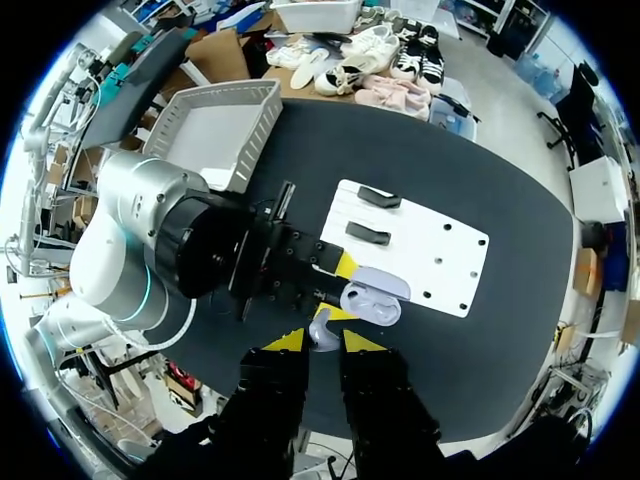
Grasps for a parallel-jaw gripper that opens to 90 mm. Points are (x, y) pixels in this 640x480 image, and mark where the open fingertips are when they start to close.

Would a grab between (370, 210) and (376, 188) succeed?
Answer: Yes

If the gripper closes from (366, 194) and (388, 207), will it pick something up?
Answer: No

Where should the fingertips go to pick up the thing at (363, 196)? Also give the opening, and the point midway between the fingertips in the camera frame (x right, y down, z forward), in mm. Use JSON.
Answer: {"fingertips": [[373, 212], [381, 189]], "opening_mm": 41, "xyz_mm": [87, -82, 329]}

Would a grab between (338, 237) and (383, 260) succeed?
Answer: No

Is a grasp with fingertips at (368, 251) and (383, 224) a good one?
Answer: Yes

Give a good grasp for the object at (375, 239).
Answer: [[362, 247], [370, 223]]

